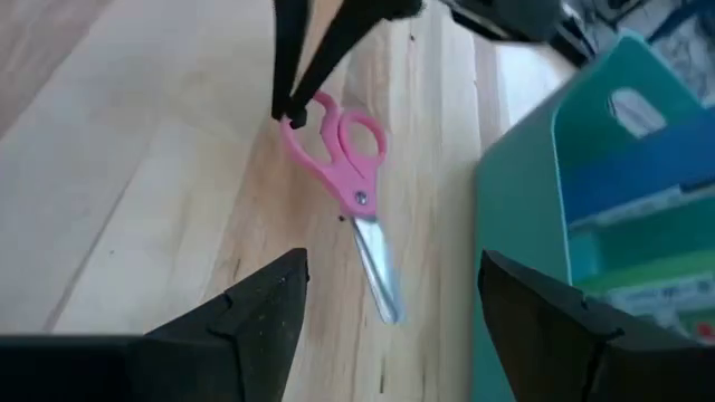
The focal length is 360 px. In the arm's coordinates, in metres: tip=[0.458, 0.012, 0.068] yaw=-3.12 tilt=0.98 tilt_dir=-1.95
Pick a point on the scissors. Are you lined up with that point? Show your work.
Scissors: at (346, 174)
Spot straight below the gripper: (295, 313)
Offset right in the image ~ 0.006 m
Offset up in the image ~ 0.058 m
Image right, in the arm's axes = (cos(yaw), sin(yaw)) = (cos(-3.12), sin(-3.12)) = (-1.000, -0.022)
Image up, in the arm's axes = (-sin(yaw), cos(yaw)) = (0.022, -1.000)
Move = offset right * image right + offset up * image up = 0.006 * (-1.000, -0.022) + 0.058 * (0.022, -1.000) = (-0.005, -0.058) m
Goal = tip + move = (0.458, 0.012) + (-0.005, -0.058) = (0.453, -0.046) m
Length of the move = sqrt((-0.005)**2 + (-0.058)**2) = 0.058 m
Lined up (within 0.02 m)? 0.058 >= 0.02, so no
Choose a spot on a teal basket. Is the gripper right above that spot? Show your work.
Teal basket: at (570, 132)
Spot straight below the gripper: (295, 313)
Offset right in the image ~ 0.193 m
Offset up in the image ~ 0.150 m
Image right, in the arm's axes = (cos(yaw), sin(yaw)) = (cos(-3.12), sin(-3.12)) = (-1.000, -0.022)
Image up, in the arm's axes = (-sin(yaw), cos(yaw)) = (0.022, -1.000)
Move = offset right * image right + offset up * image up = 0.193 * (-1.000, -0.022) + 0.150 * (0.022, -1.000) = (-0.190, -0.154) m
Goal = tip + move = (0.458, 0.012) + (-0.190, -0.154) = (0.268, -0.142) m
Length of the move = sqrt((-0.190)**2 + (-0.154)**2) = 0.245 m
Lined up (within 0.02 m)? 0.245 >= 0.02, so no
